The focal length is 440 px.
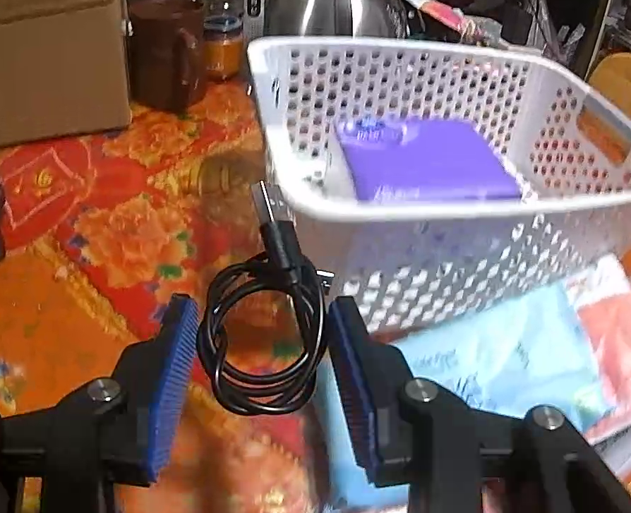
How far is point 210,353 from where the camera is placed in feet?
0.411

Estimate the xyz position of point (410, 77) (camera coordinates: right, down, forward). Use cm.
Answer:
(8.5, -15.1, 34.7)

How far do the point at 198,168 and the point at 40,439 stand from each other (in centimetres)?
33.6

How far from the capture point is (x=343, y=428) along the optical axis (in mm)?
201

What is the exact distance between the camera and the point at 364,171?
26.8cm

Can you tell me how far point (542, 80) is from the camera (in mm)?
360

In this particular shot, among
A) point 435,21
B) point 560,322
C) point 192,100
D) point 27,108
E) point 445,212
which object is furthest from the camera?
point 435,21

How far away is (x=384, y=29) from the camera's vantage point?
40.8 centimetres

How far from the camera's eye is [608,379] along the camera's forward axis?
19.2cm

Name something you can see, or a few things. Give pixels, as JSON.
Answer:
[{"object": "shared basket", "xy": [471, 200]}]

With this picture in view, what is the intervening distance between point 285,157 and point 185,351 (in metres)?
0.110

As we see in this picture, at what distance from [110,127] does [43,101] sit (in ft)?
0.255

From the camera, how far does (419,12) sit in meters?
0.551

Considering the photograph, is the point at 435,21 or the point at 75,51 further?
the point at 435,21

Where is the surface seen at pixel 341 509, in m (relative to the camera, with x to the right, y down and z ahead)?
(0.016, 0.122, 0.185)

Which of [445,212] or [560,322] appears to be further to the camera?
[560,322]

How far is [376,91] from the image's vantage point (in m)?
0.350

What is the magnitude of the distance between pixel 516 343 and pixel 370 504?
103mm
